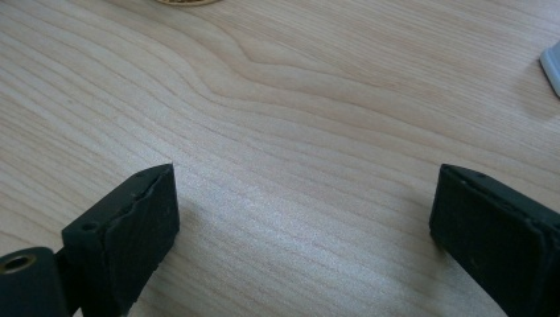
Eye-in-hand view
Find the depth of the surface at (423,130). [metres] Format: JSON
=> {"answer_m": 0.116}
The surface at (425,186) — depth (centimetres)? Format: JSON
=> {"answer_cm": 10.4}
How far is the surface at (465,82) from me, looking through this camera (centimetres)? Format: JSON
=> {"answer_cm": 12.8}
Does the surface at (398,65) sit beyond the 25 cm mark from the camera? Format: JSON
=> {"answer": false}
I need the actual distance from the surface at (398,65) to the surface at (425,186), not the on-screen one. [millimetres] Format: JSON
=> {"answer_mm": 61}
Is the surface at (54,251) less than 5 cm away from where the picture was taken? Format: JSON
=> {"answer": false}
